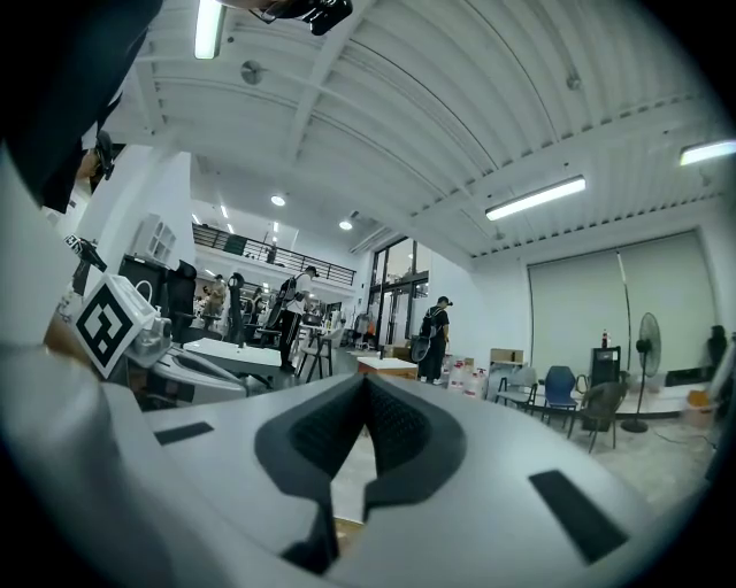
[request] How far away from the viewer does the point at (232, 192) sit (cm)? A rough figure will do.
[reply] 528
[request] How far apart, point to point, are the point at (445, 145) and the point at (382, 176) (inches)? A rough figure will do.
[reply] 31
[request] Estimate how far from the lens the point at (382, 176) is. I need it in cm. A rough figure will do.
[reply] 184
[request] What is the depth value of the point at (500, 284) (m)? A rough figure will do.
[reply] 2.88
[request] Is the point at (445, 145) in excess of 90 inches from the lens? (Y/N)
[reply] N
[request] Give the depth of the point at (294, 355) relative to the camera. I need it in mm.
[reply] 2611
